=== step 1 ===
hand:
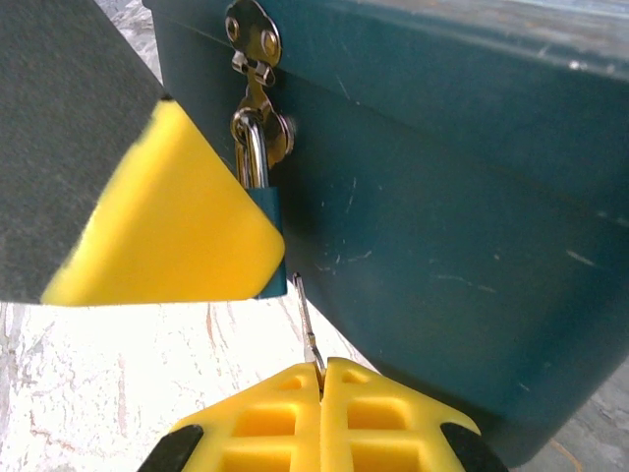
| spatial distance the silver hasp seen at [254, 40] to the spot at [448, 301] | 2.6 inches |
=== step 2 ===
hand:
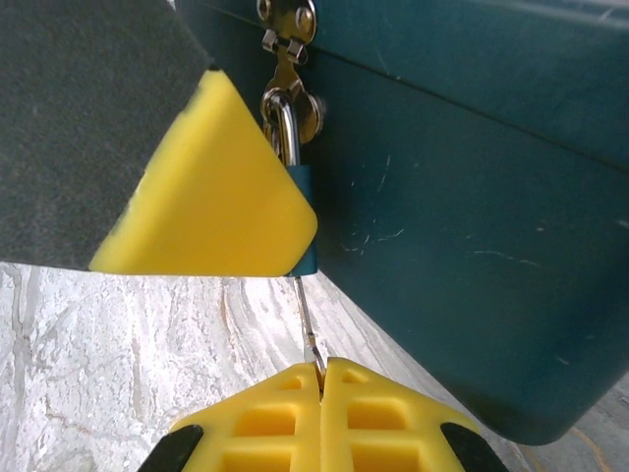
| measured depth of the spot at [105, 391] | 8.0 inches |
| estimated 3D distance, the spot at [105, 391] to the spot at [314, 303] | 4.9 inches |
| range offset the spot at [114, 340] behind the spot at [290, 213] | 5.6 inches |
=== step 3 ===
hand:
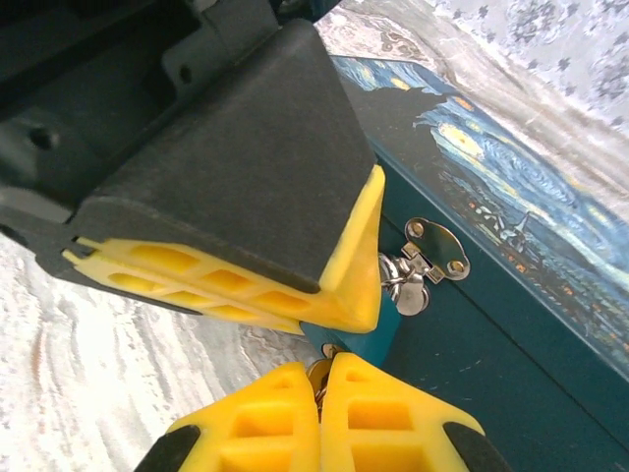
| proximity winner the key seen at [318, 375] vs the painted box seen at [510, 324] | the key |
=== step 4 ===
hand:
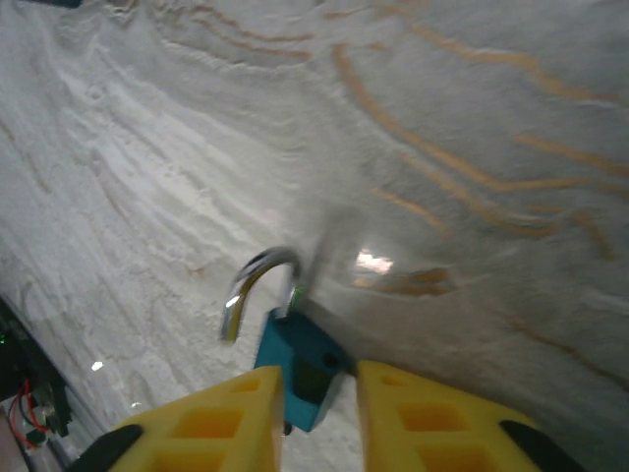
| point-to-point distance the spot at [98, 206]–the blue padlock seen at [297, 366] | 5.4 inches |
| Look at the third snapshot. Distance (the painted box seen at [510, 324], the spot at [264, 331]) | 4.4 inches |
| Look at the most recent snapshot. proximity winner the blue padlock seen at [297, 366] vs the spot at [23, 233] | the blue padlock seen at [297, 366] |
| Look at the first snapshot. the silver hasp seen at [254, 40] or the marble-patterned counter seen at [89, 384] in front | the silver hasp |
